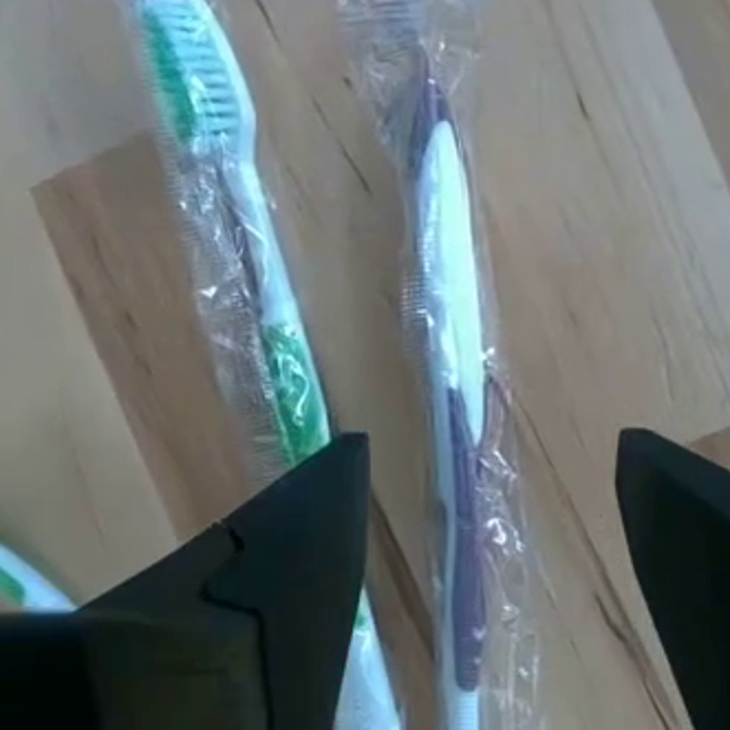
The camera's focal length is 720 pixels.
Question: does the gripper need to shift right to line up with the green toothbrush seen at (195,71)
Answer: no

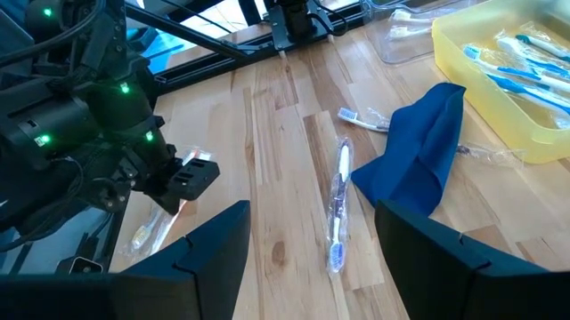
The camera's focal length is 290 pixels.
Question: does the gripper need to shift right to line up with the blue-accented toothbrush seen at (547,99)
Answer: yes

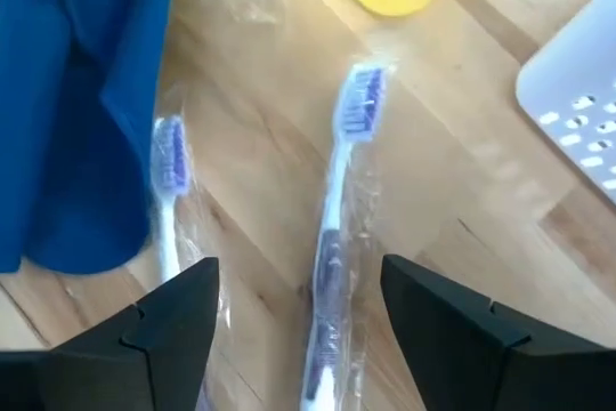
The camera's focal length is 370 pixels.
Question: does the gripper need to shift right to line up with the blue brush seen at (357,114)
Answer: yes

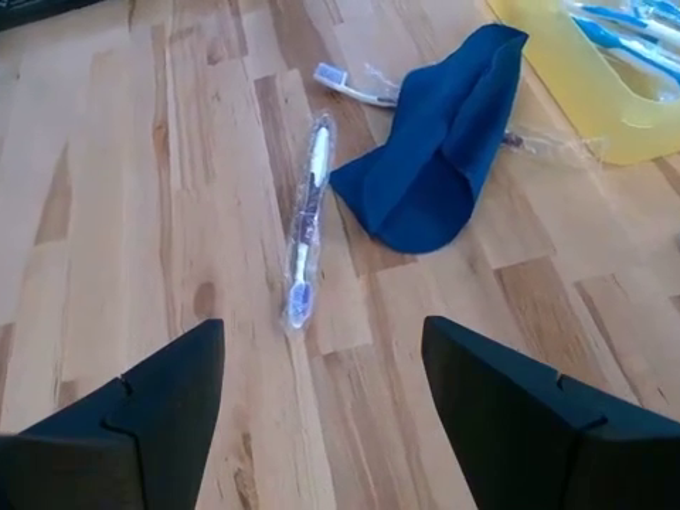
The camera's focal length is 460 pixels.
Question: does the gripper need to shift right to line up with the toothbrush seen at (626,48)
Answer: yes

